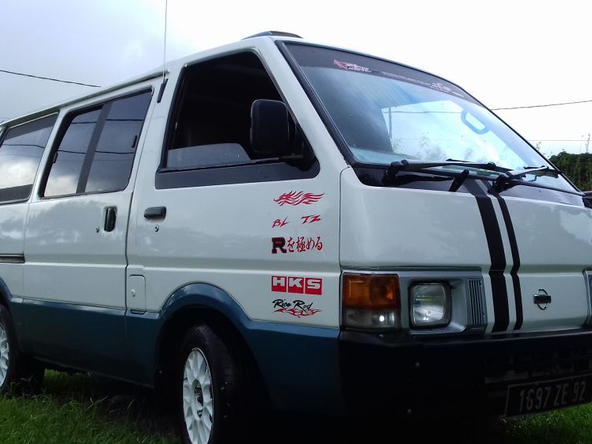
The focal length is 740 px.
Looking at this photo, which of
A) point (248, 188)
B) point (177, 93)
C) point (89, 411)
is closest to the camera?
point (248, 188)

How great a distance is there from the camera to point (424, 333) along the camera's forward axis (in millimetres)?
2809

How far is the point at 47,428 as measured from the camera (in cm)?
444

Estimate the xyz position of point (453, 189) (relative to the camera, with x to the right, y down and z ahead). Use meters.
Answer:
(0.66, -0.14, 3.09)

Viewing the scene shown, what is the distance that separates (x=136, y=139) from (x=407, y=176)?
1872 mm

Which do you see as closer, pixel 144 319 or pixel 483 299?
pixel 483 299

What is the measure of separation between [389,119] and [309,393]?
53.4 inches

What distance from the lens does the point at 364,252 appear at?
282 centimetres

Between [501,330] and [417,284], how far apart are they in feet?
1.55

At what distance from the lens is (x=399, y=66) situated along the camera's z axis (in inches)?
165

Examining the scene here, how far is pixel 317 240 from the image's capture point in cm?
302

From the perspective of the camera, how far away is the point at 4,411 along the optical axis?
495cm

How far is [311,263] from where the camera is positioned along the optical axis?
3.04 metres

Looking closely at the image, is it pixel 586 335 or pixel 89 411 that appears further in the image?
pixel 89 411

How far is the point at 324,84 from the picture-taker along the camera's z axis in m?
3.48

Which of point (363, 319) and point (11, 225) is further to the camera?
point (11, 225)

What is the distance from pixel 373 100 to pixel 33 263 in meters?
2.70

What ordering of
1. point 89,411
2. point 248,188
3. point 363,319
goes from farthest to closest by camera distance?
1. point 89,411
2. point 248,188
3. point 363,319

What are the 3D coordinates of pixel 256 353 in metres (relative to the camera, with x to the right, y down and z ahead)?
(-0.17, 0.58, 3.25)

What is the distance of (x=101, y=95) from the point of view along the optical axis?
489 cm

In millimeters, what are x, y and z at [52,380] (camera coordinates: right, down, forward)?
(-2065, 1347, 6365)

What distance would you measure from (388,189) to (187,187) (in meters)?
1.21

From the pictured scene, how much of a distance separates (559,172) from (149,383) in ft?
8.08
